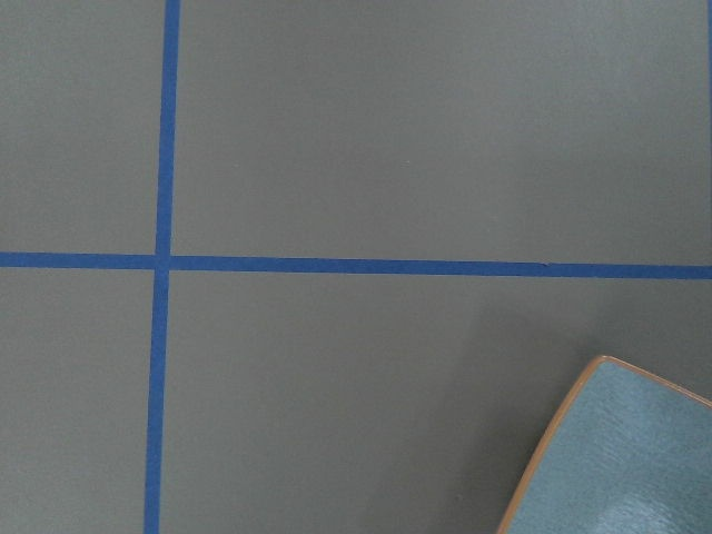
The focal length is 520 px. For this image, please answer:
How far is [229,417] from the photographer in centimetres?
35.2

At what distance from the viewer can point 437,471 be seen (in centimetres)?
36.1

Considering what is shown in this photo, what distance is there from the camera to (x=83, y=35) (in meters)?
0.355

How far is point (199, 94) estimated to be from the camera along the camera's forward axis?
0.360 metres

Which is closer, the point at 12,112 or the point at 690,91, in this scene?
the point at 12,112

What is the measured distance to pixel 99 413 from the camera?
345 mm

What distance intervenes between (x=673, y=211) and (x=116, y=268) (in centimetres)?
40.2

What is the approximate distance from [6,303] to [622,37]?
478 mm

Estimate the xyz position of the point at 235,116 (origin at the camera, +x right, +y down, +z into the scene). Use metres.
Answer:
(-0.084, -0.107, 0.361)

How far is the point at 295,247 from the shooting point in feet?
1.183

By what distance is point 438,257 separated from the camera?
0.368m

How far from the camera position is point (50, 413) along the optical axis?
1.123 ft

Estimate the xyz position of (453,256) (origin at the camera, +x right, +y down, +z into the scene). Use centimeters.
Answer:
(7.0, -0.9, 36.9)

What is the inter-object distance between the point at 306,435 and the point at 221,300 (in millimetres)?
109

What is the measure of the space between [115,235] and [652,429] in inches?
14.68

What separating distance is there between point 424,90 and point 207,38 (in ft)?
0.517

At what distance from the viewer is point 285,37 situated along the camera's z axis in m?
0.366

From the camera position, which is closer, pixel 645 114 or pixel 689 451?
pixel 689 451

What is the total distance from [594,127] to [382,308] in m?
0.207

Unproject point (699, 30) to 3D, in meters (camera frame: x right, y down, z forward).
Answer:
(0.262, -0.182, 0.391)

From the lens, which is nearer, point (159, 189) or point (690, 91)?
point (159, 189)
